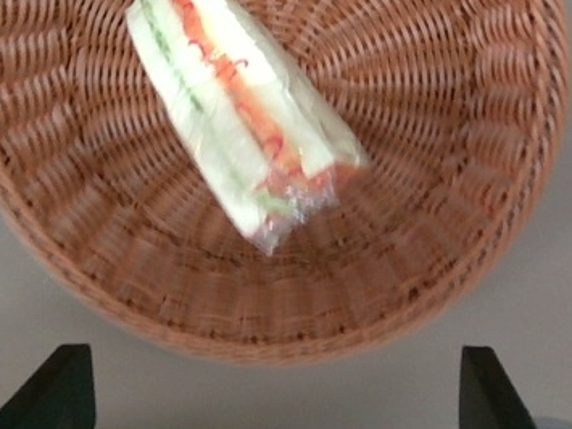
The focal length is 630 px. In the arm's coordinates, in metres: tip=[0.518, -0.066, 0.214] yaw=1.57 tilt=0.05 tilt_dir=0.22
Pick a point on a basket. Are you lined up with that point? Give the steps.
Basket: at (453, 0)
Where the gripper would land: (301, 167)
Offset right in the image: about 0.083 m
Offset up in the image: about 0.093 m
Image right, in the arm's axes = (cos(yaw), sin(yaw)) = (cos(1.57), sin(1.57)) = (0.001, 1.000)
Image up, in the arm's axes = (-sin(yaw), cos(yaw)) = (-1.000, 0.001)
Move = offset right * image right + offset up * image up = 0.083 * (0.001, 1.000) + 0.093 * (-1.000, 0.001) = (-0.093, 0.083) m
New position = tip + move = (0.518, -0.066) + (-0.093, 0.083) = (0.425, 0.017) m
Length of the move = sqrt((-0.093)^2 + 0.083^2) = 0.125 m
Lined up (within 0.02 m)? 0.125 >= 0.02, so no
